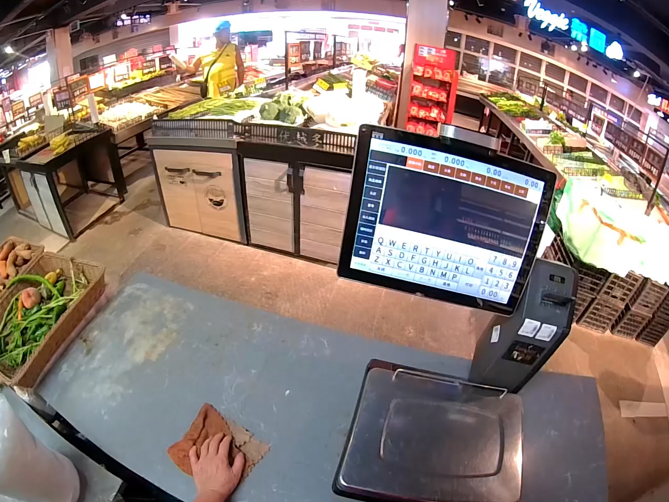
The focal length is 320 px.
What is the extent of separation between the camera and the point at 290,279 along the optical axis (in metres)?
1.970

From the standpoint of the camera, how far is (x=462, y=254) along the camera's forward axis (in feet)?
1.725

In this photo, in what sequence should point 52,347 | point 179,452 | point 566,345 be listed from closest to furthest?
point 179,452 < point 52,347 < point 566,345

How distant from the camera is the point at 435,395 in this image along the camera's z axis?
1.930ft

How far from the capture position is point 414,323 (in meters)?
1.778

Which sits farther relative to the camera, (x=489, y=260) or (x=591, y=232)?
(x=591, y=232)

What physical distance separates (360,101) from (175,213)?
1577mm

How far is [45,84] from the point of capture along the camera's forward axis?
5412 millimetres

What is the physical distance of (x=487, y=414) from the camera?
55.0 centimetres

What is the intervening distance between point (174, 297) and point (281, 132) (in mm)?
1156

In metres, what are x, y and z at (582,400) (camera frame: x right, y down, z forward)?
(0.707, 0.406, 0.624)

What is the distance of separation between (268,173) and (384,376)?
1.513 meters

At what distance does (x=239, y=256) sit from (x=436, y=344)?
1.350 meters

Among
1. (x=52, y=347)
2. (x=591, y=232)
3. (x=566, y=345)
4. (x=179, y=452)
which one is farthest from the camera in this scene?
(x=566, y=345)

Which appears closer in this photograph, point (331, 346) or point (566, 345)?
point (331, 346)

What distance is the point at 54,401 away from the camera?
1.635ft

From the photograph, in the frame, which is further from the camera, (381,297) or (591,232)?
(381,297)

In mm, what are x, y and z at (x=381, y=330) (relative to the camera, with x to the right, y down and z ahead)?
(265, 434, 1717)

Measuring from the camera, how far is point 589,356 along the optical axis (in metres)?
1.429

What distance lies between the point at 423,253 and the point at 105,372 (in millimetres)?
772

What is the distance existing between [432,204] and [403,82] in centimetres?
269.5

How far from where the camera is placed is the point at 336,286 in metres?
1.934

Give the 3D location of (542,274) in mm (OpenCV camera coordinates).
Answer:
(390, 42, 508)
